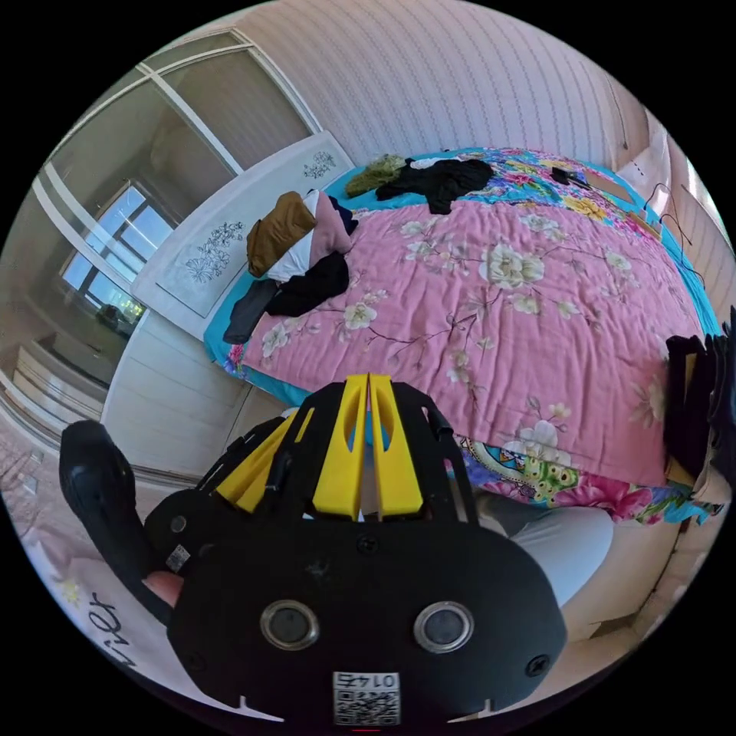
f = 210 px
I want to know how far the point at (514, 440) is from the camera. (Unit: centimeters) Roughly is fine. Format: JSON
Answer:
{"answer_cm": 30}
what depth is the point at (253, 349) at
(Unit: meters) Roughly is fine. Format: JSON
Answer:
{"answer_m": 0.70}
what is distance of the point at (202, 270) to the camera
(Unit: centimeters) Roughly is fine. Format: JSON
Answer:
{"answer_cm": 86}
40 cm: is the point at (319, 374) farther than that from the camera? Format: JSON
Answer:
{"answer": true}
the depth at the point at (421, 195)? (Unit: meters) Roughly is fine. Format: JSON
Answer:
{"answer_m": 0.76}
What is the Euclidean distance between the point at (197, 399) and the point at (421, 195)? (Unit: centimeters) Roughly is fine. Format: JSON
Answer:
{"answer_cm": 173}
